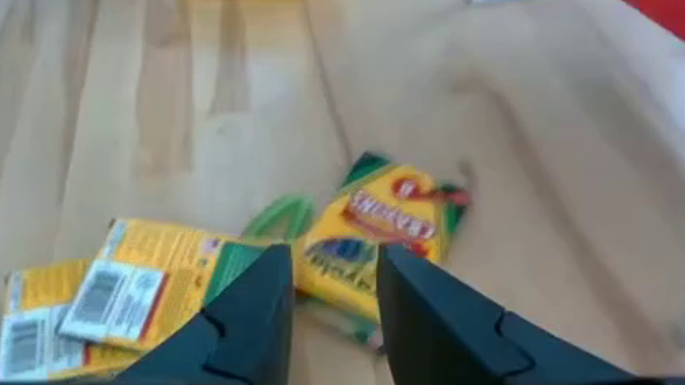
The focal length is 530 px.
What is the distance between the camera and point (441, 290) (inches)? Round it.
Point (441, 290) sits about 3 in away.
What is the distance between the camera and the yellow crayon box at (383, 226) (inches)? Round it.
The yellow crayon box at (383, 226) sits about 12 in away.
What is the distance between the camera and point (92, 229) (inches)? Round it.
Point (92, 229) sits about 13 in away.
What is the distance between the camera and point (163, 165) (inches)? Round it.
Point (163, 165) sits about 14 in away.
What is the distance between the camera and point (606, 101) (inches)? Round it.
Point (606, 101) sits about 15 in away.
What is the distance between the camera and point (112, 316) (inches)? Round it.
Point (112, 316) sits about 10 in away.
